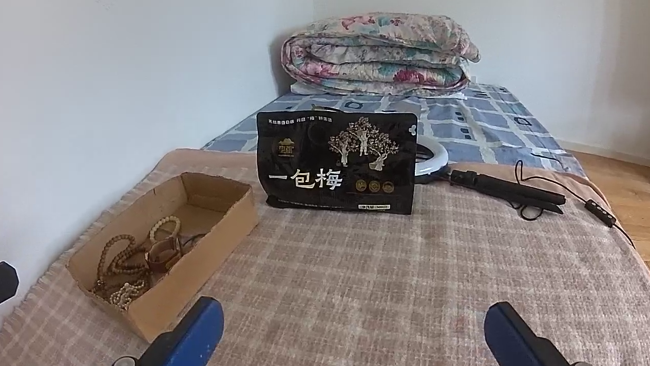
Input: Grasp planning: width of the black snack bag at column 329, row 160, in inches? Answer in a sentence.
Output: From the image, the width of the black snack bag at column 329, row 160 is estimated at 5.7 inches.
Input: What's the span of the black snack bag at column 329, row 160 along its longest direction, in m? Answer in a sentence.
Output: The longest side of the black snack bag at column 329, row 160 is approximately 0.232 meters.
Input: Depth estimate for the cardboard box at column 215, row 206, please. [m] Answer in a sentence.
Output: The estimated depth of the cardboard box at column 215, row 206 from the camera is 0.481 meters.
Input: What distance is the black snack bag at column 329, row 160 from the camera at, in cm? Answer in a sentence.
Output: The camera sees the black snack bag at column 329, row 160 at a depth of 45.5 centimeters.
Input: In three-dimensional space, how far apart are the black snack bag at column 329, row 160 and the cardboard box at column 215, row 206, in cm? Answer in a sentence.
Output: Going straight from the black snack bag at column 329, row 160 to the cardboard box at column 215, row 206 covers 20.2 centimeters.
